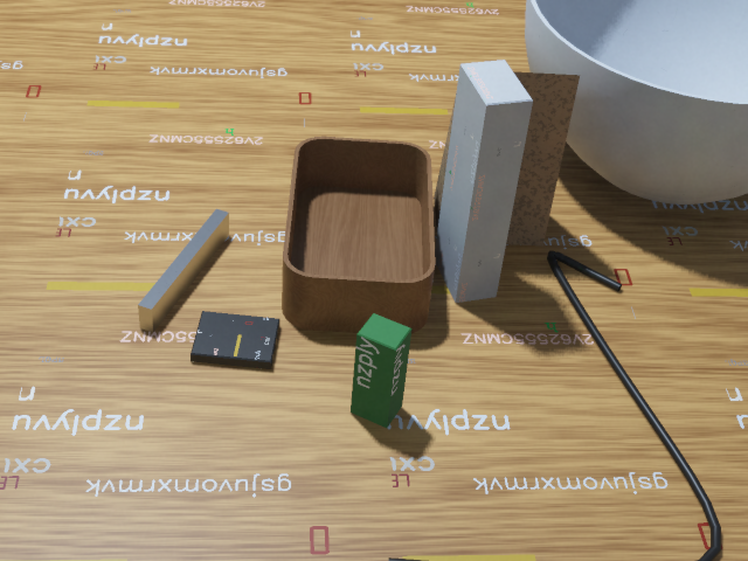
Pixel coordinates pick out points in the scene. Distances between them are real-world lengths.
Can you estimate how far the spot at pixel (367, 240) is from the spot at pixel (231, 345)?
0.145 metres.

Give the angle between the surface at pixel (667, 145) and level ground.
75 degrees.

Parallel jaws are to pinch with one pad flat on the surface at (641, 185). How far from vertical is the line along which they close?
50 degrees.

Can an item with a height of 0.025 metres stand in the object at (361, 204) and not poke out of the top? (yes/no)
Yes.

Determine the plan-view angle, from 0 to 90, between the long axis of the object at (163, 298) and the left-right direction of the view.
69 degrees.

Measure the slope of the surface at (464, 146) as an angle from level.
90 degrees.

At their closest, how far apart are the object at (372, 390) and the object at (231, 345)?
0.060 metres.

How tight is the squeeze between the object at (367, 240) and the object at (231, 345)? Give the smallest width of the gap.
0.007 metres.

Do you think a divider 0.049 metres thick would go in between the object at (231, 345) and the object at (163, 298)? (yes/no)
No.

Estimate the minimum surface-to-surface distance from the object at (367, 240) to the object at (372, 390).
0.052 metres.

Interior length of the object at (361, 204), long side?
0.149 metres.

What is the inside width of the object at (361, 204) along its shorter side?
0.092 metres.

